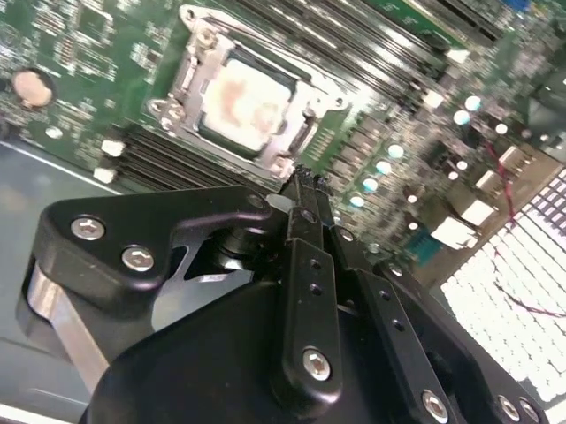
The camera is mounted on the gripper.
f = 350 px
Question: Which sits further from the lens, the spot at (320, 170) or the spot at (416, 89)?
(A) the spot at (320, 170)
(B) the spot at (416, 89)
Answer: A

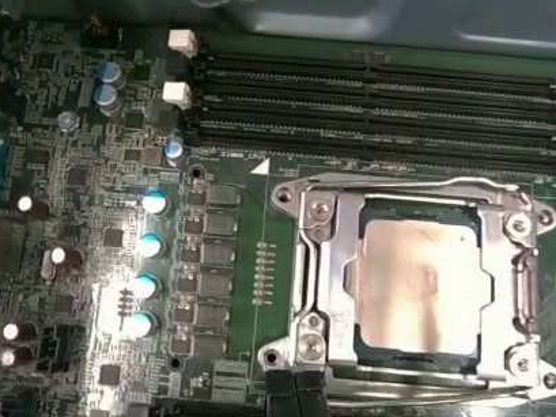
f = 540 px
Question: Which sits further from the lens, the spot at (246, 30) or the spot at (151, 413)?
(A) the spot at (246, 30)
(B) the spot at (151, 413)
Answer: A

